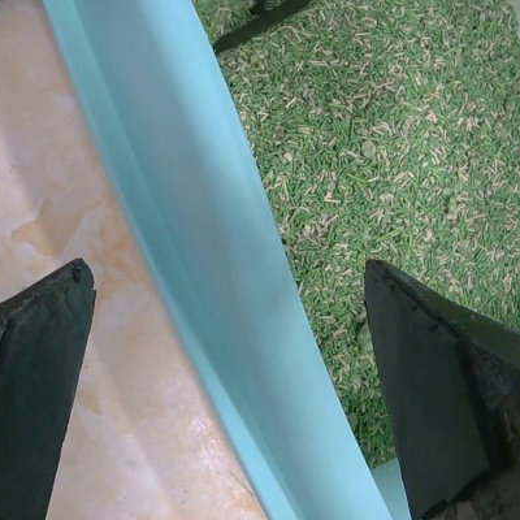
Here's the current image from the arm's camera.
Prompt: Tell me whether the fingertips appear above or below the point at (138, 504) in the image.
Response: above

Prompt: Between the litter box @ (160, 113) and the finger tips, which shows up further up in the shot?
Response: the litter box @ (160, 113)

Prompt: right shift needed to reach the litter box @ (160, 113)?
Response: no

